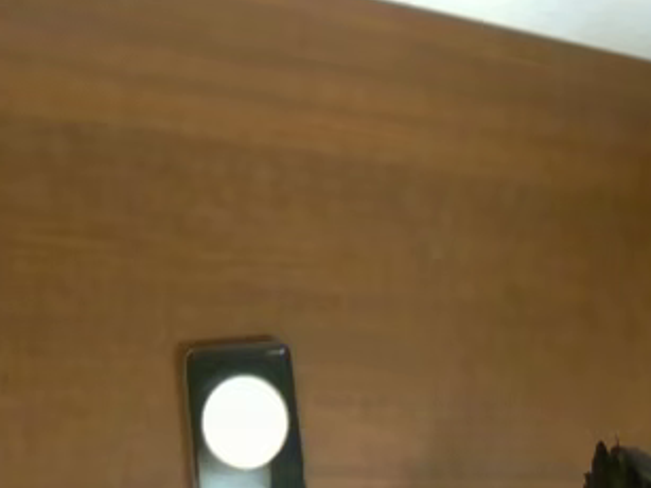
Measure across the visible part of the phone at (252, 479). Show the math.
Physical span ≈ 6.9 cm
Edges: (196, 484), (303, 475)
Span in pixels = √((303 − 196)² + (484 − 475)²) = 107 px
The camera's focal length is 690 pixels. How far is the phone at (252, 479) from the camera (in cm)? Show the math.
Depth = focal length × physical span / span in pixels = 690 × 6.9 / 107 = 44.5 cm
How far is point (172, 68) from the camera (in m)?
0.50
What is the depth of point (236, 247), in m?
0.47
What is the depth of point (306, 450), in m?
0.45
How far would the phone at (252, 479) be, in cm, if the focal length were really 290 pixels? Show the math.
Depth = focal length × physical span / span in pixels = 290 × 6.9 / 107 = 18.7 cm
